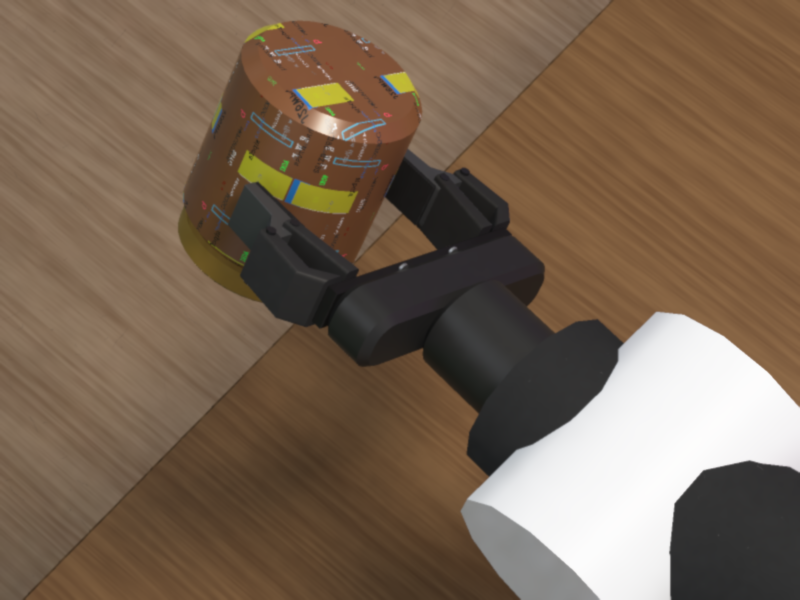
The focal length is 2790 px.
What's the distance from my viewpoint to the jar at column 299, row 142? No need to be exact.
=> ~1.2 m
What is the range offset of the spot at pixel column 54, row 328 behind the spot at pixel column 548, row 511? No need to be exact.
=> ~1.2 m
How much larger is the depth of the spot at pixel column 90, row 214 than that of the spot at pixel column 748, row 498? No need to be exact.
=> ~1.2 m
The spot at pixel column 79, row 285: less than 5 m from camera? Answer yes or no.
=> yes
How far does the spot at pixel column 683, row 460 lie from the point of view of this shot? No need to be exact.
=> ~1.1 m
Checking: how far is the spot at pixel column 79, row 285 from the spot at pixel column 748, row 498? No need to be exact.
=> ~1.3 m
